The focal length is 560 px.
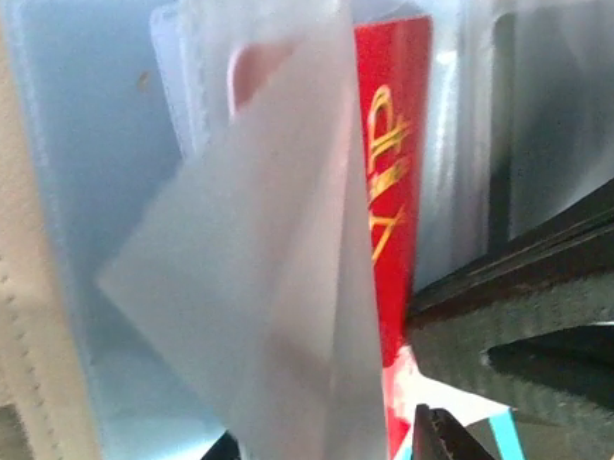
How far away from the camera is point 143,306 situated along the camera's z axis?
0.090 metres

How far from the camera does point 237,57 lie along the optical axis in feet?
0.274

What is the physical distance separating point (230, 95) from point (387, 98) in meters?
0.026

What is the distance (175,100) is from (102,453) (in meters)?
0.062

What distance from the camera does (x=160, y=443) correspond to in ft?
0.334

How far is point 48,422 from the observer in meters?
0.092

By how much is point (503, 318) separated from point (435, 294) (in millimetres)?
17

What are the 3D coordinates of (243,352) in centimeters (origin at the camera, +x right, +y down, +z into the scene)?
(-1.1, 2.2, 10.0)

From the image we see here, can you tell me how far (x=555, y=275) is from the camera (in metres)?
0.088

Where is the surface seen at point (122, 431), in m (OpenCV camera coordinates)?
(-0.032, 0.035, 0.098)

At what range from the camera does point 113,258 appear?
0.284 feet

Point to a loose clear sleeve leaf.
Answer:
(268, 322)

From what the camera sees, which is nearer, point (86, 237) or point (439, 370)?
point (86, 237)

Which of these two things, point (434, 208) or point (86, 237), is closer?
point (86, 237)

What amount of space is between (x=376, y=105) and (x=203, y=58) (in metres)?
0.029

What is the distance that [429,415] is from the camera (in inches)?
3.31

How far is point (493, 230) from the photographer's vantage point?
120 millimetres
